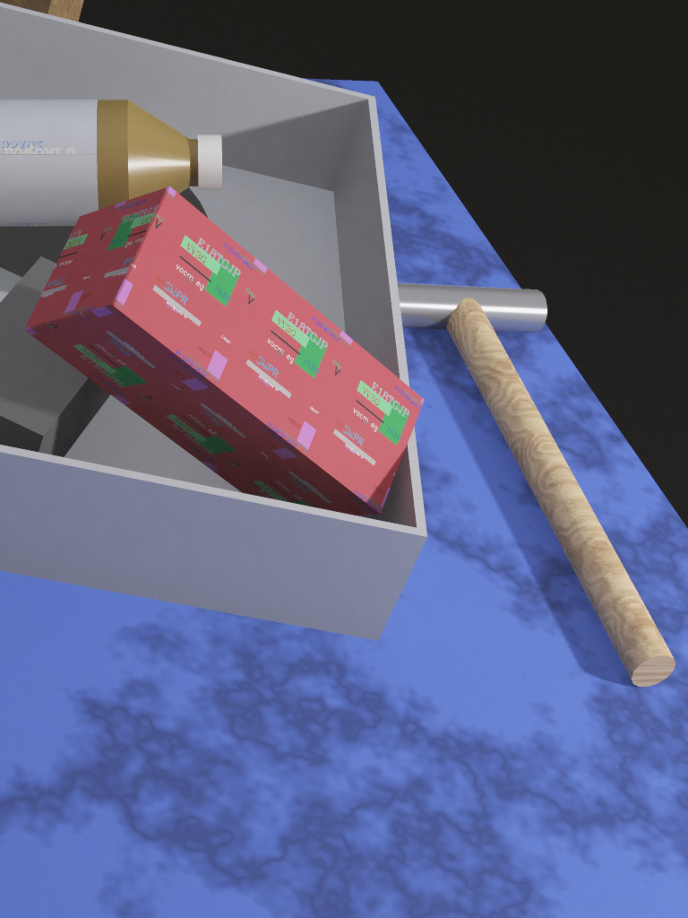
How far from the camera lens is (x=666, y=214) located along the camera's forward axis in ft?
10.428

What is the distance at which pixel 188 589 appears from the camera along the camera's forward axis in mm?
1010

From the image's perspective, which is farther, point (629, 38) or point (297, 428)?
point (629, 38)

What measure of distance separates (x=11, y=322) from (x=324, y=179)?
0.341 metres

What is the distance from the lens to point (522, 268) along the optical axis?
2936 mm

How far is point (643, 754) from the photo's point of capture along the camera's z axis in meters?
1.040

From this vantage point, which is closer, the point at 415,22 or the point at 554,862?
the point at 554,862

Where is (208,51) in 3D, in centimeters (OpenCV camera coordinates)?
(-20.5, -61.5, 311.1)

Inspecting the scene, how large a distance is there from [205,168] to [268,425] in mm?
203

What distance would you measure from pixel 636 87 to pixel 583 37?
0.150 m

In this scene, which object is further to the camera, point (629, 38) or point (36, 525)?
point (629, 38)

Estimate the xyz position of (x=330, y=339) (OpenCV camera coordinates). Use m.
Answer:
(-0.007, -0.059, 1.015)

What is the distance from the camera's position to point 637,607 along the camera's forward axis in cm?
108.4

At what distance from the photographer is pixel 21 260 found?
3.838 ft

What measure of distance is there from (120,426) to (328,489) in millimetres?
138

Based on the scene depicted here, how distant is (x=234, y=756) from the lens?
37.57 inches

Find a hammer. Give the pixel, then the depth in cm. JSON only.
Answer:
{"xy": [541, 455], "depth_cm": 115.9}

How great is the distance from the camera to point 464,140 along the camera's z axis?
3.154m
